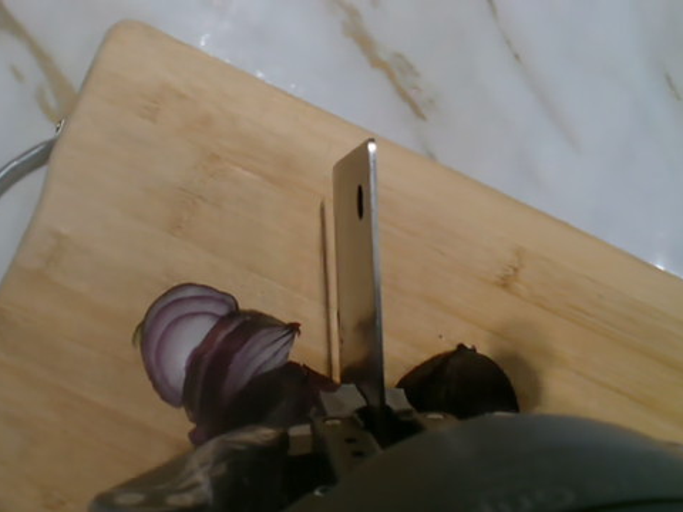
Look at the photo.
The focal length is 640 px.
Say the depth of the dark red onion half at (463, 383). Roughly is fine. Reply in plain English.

From the lens, the dark red onion half at (463, 383) is about 10 inches away.

